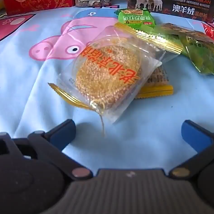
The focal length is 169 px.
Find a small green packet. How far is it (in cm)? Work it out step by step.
Position in the image: (137, 17)
Opposite edges: (118, 19), (154, 19)
Size in pixels = 154 - 118 = 36 px
Physical size ~ 6.5 cm
Depth = focal length * physical size / size in pixels = 169 * 6.5 / 36 = 30.5 cm
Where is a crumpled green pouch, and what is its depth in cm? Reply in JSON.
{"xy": [203, 56], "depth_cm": 21.1}
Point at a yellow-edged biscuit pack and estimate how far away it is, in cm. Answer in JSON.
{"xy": [156, 85], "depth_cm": 18.4}
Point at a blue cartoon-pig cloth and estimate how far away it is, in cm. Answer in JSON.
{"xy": [13, 74], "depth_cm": 20.2}
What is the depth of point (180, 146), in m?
0.152
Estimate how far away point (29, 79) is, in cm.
19.8
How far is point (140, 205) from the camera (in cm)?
4.2
